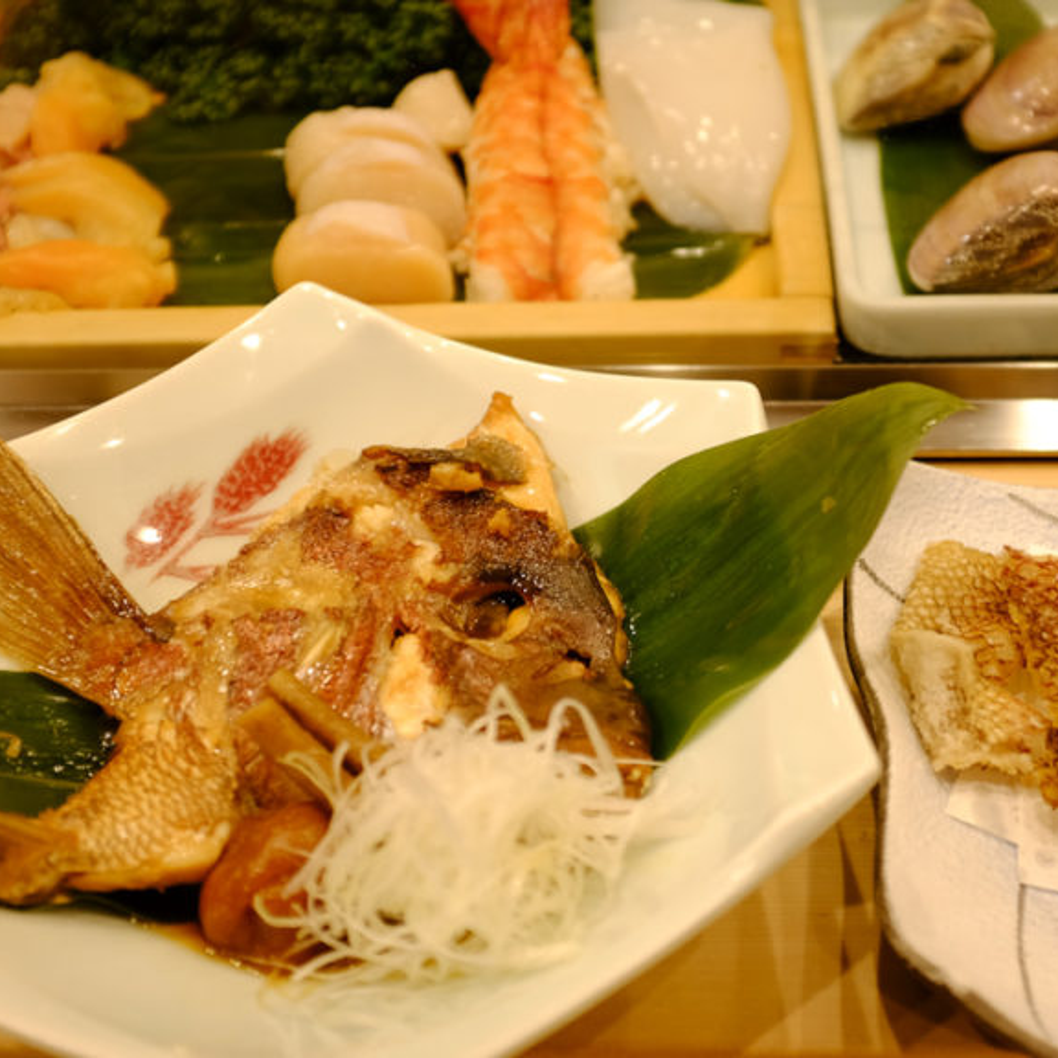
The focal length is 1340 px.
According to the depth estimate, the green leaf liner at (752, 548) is 29.4 cm from the camera.
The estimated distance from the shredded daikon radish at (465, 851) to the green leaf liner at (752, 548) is 9.2 cm.
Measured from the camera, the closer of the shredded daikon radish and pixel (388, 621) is the shredded daikon radish.
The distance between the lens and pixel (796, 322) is 41.3 cm.
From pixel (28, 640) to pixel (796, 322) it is 23.5 cm.
